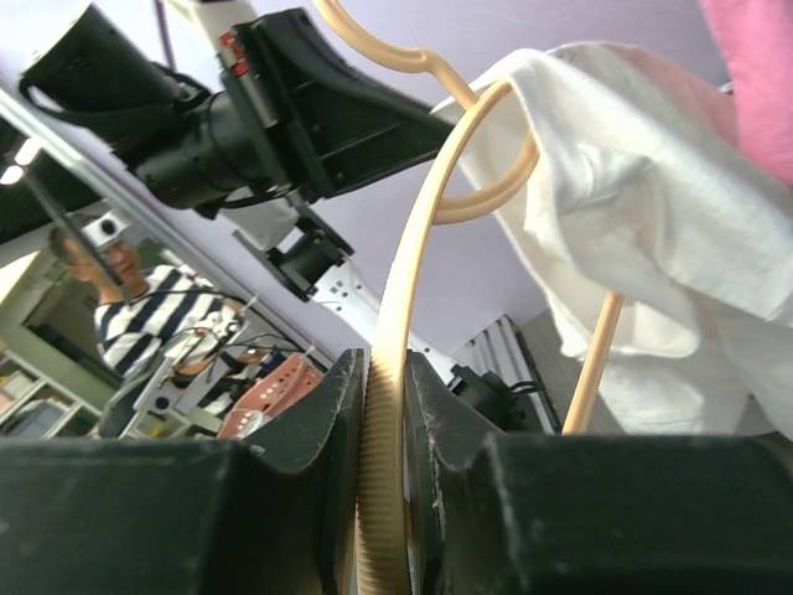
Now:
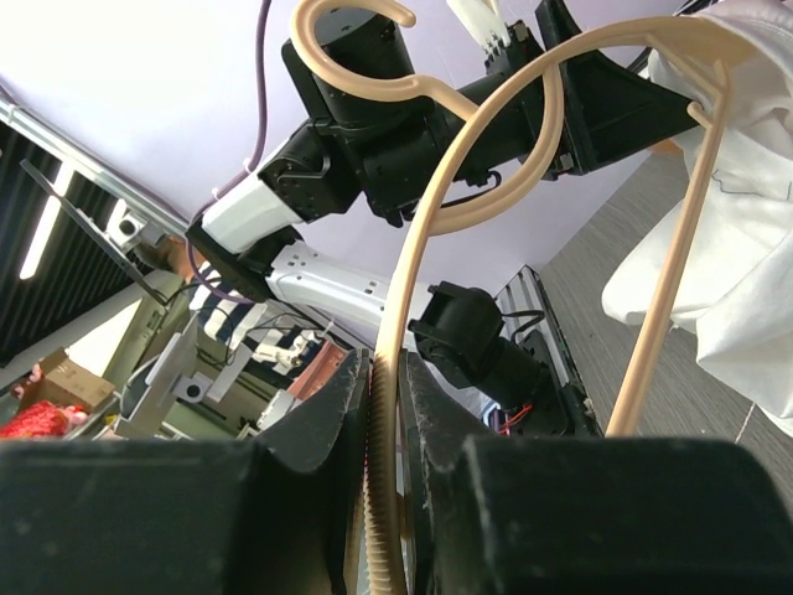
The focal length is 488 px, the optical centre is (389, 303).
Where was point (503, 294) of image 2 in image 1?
[482, 339]
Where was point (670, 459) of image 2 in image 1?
on the gripper
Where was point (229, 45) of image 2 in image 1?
hidden
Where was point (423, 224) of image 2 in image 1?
moved
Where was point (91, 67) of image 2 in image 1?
hidden
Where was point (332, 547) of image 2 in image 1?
on the gripper
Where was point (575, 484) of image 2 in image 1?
on the gripper
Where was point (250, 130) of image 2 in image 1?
hidden
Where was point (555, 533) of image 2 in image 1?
on the gripper
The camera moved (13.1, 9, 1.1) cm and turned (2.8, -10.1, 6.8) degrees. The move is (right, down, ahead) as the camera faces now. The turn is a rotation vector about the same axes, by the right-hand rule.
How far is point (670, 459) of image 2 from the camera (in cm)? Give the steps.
In image 1: it moves with the camera, so can't triangulate
Estimated depth ≈ 3.3 cm
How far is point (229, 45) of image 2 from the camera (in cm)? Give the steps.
In image 1: hidden, so can't triangulate
Estimated depth ≈ 68.7 cm
